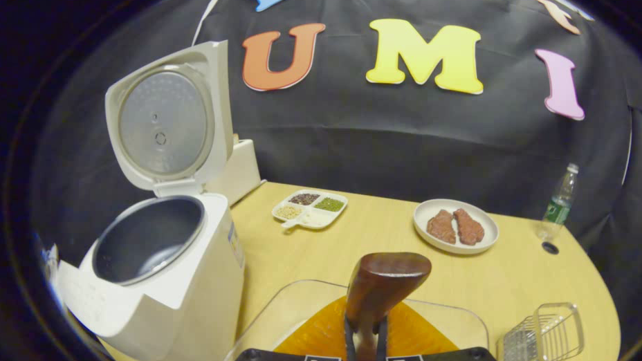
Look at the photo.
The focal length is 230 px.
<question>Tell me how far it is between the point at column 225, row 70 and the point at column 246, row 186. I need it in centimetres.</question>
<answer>44.3</answer>
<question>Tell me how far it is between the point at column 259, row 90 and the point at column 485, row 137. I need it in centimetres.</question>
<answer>74.8</answer>
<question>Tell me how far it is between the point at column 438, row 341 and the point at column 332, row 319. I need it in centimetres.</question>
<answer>5.8</answer>
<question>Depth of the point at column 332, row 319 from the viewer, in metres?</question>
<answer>0.096</answer>
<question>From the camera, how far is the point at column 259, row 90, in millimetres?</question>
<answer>705</answer>
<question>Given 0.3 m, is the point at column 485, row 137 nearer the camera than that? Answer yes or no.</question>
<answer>No.</answer>
